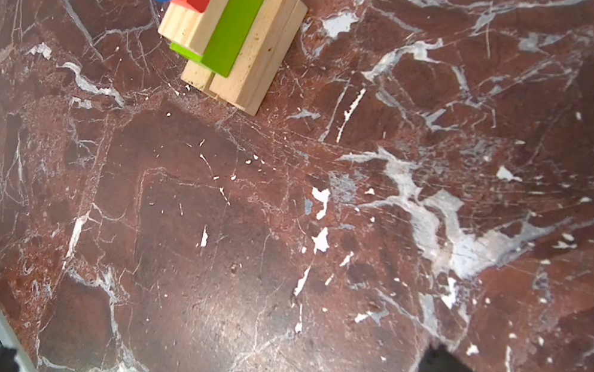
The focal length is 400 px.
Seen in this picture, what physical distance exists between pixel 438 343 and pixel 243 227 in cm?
11.9

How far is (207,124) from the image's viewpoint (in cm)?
28.7

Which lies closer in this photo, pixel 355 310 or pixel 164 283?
pixel 355 310

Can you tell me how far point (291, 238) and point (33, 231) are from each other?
276 mm

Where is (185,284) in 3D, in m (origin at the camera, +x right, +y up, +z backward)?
(-0.079, -0.064, -0.279)

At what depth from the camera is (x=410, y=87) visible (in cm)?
23.3

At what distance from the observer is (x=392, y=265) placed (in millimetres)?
228

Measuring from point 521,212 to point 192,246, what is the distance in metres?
0.189

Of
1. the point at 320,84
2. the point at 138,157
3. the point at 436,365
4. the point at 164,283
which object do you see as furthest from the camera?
the point at 138,157

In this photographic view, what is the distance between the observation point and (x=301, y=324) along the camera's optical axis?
0.244 meters

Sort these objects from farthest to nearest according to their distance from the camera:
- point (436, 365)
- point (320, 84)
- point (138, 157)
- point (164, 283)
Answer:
point (138, 157) → point (164, 283) → point (320, 84) → point (436, 365)

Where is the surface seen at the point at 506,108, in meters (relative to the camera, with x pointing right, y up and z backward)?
(0.097, 0.036, -0.215)

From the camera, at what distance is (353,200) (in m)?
0.240

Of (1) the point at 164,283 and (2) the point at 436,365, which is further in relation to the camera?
(1) the point at 164,283

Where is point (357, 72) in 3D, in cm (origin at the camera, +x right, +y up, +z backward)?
(3.4, 6.4, -24.6)

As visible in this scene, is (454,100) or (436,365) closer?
(436,365)

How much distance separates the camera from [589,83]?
204mm

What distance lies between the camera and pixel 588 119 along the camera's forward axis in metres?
0.203

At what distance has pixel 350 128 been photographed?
24.4 cm

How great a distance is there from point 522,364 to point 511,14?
0.151 metres

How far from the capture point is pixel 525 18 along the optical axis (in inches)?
8.48

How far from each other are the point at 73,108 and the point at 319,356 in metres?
0.300

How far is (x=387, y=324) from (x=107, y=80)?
291 mm
